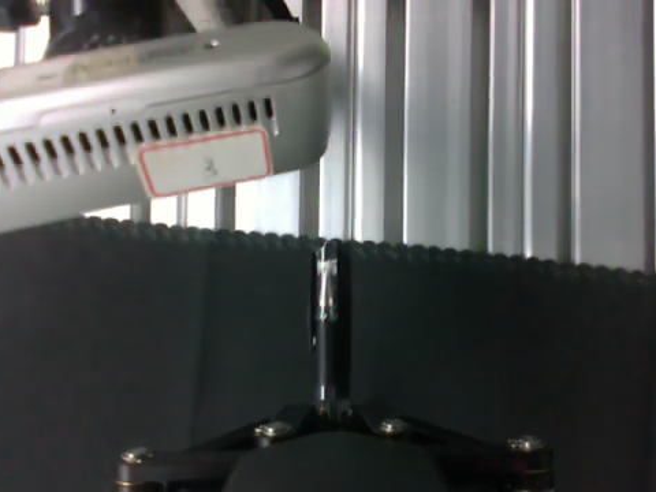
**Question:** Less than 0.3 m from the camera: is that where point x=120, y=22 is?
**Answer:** Yes.

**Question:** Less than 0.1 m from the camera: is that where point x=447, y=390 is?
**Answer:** No.

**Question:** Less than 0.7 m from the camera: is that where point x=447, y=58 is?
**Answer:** Yes.

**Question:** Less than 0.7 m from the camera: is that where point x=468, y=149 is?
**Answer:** Yes.

